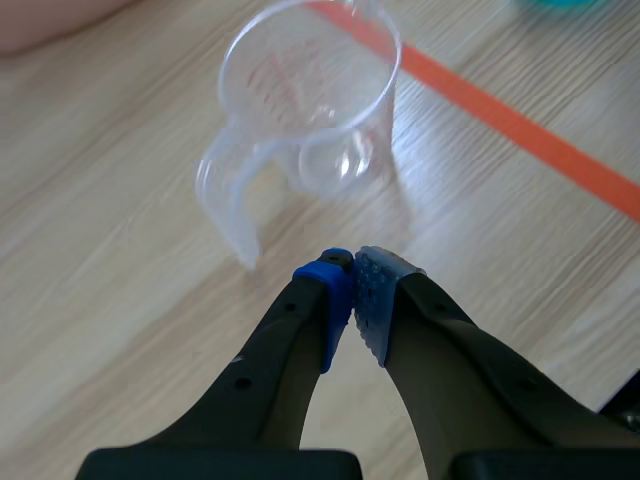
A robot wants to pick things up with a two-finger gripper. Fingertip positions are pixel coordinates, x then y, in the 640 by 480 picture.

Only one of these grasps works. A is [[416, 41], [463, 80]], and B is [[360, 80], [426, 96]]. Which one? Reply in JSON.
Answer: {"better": "B", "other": "misses"}

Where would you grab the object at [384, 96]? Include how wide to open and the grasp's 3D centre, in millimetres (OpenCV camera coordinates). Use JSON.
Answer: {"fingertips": [[373, 86], [408, 96]], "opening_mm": 27, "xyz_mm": [48, -111, 278]}

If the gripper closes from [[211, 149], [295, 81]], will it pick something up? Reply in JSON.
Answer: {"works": false, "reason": "slips"}

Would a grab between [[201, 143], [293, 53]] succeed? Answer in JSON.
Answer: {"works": true}

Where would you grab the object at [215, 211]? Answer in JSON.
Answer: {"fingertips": [[192, 140], [297, 124]]}

